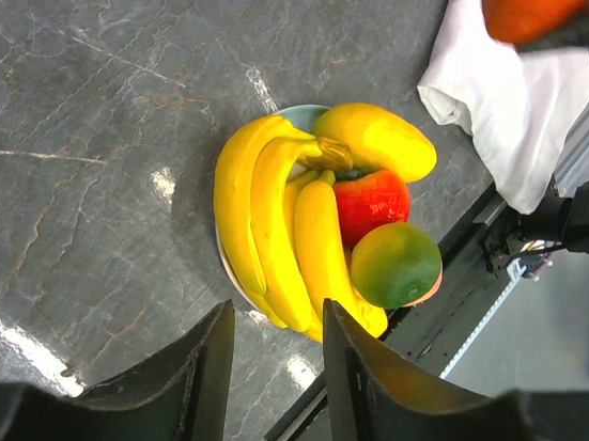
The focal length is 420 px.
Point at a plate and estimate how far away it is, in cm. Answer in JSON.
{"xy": [303, 116], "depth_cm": 38.2}
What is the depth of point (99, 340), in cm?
32.3
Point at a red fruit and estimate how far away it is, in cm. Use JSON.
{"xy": [376, 200], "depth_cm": 35.4}
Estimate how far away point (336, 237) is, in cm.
33.6
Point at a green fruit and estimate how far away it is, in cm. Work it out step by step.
Location: (396, 269)
Endpoints: (359, 291), (431, 238)
Span in pixels = sqrt((431 - 359)**2 + (291 - 238)**2) = 89 px
Real span ~ 7.1 cm
Distance = focal length * real span / span in pixels = 420 * 7.1 / 89 = 33.5 cm
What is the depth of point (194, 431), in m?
0.082
